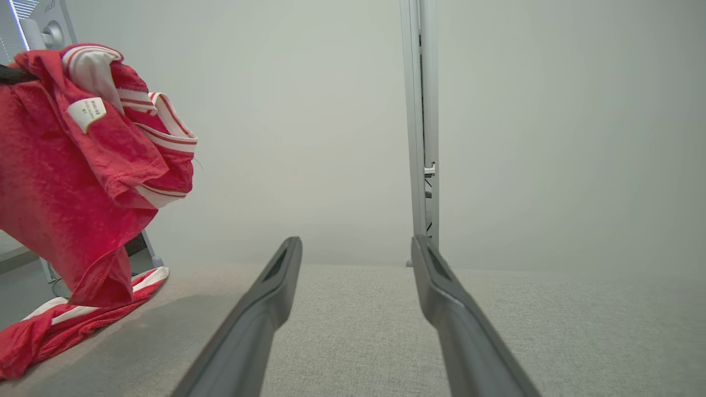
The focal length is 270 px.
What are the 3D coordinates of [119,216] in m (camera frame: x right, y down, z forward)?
(-0.243, -0.004, 0.279)

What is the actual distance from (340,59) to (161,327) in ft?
2.096

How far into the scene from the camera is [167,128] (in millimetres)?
293

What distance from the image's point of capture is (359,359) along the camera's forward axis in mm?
283

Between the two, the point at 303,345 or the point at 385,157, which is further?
the point at 385,157

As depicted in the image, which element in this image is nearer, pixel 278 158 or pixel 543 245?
pixel 543 245

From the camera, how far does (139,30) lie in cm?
73.9

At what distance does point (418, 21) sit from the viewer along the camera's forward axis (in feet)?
1.905

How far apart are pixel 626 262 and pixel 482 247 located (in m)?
0.323

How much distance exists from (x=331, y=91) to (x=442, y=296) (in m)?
0.687

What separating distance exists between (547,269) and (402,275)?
1.519ft

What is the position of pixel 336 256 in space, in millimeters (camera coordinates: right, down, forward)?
(-50, 110, 824)

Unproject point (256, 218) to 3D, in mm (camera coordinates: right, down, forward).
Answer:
(-301, -6, 856)

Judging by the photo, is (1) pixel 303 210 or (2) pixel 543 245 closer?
(2) pixel 543 245

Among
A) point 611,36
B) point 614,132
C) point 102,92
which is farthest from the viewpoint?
point 614,132

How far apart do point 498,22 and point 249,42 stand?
0.576 meters

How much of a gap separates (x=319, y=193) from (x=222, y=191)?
1.078 feet

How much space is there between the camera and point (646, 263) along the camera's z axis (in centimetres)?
60.3

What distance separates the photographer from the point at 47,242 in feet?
0.821

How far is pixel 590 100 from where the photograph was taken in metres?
0.537

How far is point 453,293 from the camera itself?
7.7cm

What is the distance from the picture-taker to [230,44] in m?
0.693

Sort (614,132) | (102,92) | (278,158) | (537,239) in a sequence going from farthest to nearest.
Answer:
(278,158), (537,239), (614,132), (102,92)
